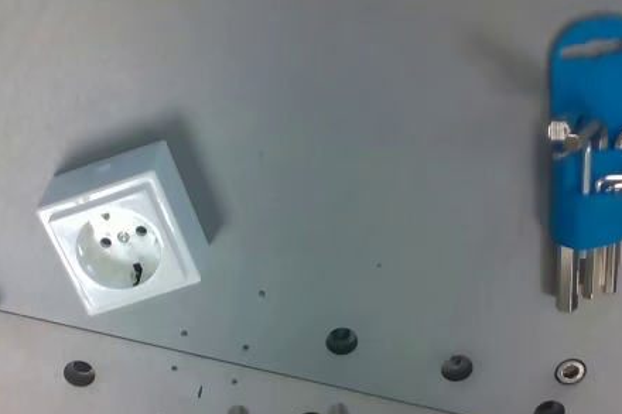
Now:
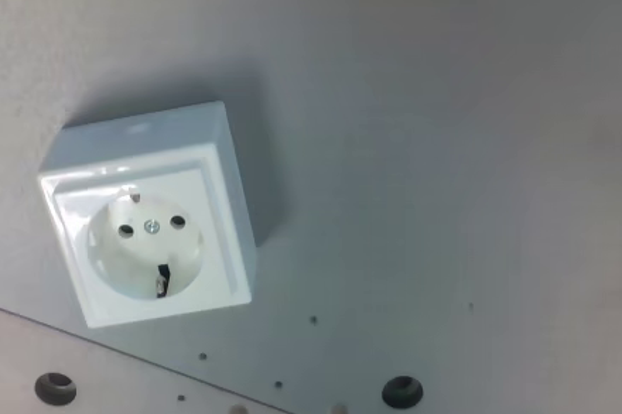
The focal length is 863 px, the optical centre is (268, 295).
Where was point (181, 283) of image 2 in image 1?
[148, 274]
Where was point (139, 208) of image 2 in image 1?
[111, 224]
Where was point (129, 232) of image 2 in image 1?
[108, 243]
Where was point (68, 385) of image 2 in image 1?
[89, 370]
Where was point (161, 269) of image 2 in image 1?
[135, 266]
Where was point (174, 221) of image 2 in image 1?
[138, 230]
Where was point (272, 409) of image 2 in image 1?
[244, 367]
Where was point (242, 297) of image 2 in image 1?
[193, 278]
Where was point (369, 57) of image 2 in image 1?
[263, 93]
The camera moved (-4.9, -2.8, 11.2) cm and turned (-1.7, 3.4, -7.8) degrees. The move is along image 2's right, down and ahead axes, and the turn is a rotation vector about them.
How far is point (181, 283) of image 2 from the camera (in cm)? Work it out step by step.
Match in image 1: (148, 274)
Lens distortion: small
With the camera's turn undone = (148, 274) rotated by (1.7, -3.4, 7.8) degrees = (101, 228)
Shift in x = 101 - 181 = -80 px
Pixels from centre = 101 - 268 = -167 px
Depth = (focal length * move right - pixels from centre * move ahead) / shift = (863 * (-4.9) - (-167) * 11.2) / (-80) = (-4228.7 - (-1870.4)) / (-80) = -2358.3 / (-80) = 29.5 cm
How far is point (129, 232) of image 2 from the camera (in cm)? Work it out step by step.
Match in image 1: (108, 243)
Lens distortion: small
With the camera's turn undone = (108, 243) rotated by (1.7, -3.4, 7.8) degrees = (65, 191)
Shift in x = 65 - 129 = -64 px
Pixels from centre = 65 - 268 = -203 px
Depth = (focal length * move right - pixels from centre * move ahead) / shift = (863 * (-4.9) - (-203) * 11.2) / (-64) = (-4228.7 - (-2273.6)) / (-64) = -1955.1 / (-64) = 30.5 cm
